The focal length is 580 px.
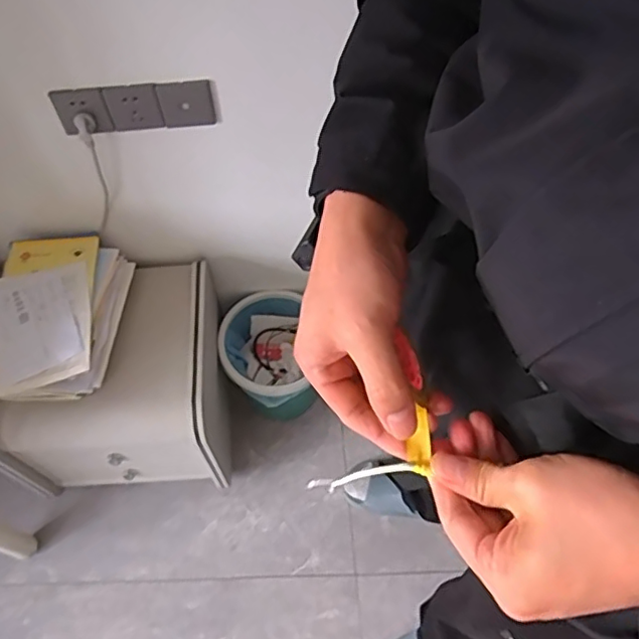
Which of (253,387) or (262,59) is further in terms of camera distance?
(253,387)

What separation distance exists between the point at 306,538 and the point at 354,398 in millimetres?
1092

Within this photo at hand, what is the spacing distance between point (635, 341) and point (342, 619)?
1.25 metres

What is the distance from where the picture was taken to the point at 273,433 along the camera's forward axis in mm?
1473

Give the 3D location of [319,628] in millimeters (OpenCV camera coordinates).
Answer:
(-7, 648, 1284)

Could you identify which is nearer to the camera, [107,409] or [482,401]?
[482,401]

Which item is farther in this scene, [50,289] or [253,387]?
[253,387]

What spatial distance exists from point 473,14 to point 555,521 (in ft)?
1.01

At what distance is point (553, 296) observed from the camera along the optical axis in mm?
242

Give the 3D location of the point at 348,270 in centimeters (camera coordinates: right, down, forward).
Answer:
(1.6, -3.0, 34.2)

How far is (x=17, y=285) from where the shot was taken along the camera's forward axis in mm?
1025

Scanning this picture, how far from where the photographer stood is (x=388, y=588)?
132.8 centimetres

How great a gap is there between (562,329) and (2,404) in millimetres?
1065

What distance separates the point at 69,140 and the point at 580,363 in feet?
2.98

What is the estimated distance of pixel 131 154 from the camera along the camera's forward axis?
96.3 cm

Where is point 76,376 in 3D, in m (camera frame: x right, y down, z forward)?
(-0.421, 0.098, 0.970)

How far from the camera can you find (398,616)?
129.8 centimetres

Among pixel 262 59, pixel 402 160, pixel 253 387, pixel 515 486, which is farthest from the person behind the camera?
pixel 253 387

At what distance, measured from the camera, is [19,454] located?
3.594ft

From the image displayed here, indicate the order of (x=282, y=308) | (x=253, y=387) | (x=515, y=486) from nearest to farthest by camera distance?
(x=515, y=486) < (x=253, y=387) < (x=282, y=308)

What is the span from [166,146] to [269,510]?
0.88 metres

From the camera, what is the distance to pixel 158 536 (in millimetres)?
1359

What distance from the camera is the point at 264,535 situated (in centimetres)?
136.4
